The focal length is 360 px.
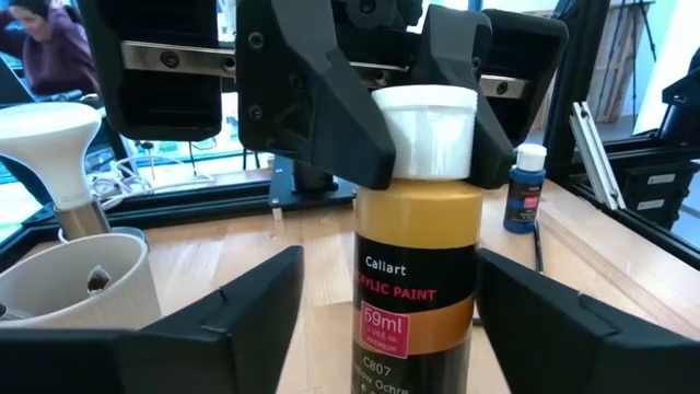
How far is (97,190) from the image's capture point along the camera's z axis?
510 millimetres

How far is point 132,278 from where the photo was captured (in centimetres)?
20.9

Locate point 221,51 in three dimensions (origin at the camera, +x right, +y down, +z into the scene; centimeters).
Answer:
(-5.0, -5.6, 13.3)

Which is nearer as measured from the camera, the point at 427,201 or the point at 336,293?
the point at 427,201

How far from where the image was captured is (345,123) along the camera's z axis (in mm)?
96

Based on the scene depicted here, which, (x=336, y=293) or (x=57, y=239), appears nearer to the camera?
(x=336, y=293)

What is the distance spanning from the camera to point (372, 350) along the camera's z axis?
0.317 ft

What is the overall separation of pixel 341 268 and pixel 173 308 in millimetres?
166

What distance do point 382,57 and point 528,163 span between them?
28.7cm

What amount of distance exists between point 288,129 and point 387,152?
6.4cm

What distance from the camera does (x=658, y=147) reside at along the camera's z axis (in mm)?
575

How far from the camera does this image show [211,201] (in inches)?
19.59

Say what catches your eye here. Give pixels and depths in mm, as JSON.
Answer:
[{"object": "blue bottle", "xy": [526, 188], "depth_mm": 384}]

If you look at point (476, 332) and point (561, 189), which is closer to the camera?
point (476, 332)

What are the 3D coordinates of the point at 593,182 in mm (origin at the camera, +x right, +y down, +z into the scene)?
(319, -24, 467)

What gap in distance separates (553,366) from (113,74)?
155 millimetres

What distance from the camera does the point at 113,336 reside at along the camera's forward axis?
0.04 meters

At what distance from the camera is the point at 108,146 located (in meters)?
1.75
